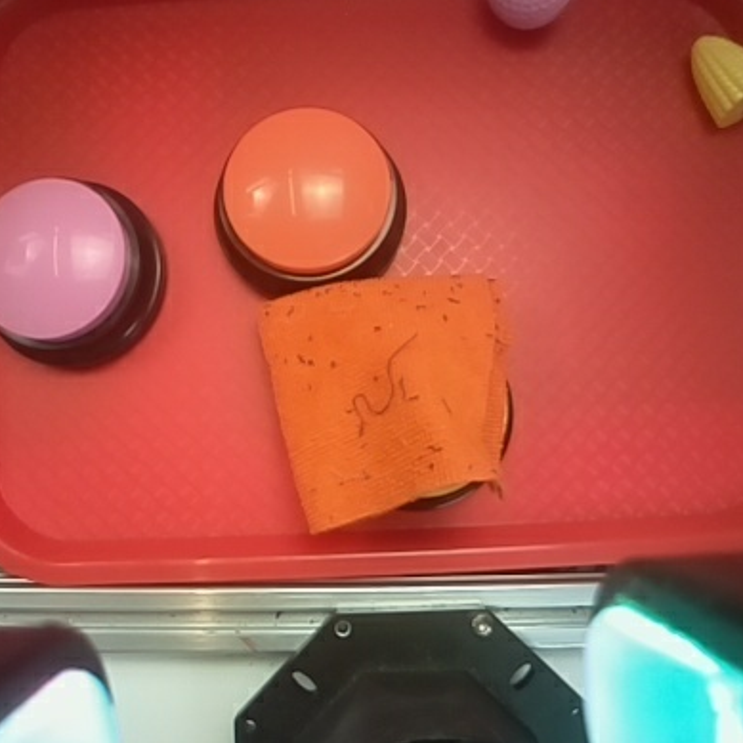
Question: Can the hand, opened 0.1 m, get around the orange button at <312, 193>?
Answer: Yes.

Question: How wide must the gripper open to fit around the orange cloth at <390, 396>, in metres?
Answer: 0.095 m.

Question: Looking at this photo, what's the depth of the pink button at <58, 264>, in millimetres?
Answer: 265 mm.

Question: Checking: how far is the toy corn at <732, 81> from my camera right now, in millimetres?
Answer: 285 mm.

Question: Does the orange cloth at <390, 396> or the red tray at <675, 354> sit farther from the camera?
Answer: The red tray.

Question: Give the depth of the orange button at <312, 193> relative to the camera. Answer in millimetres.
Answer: 262 mm.

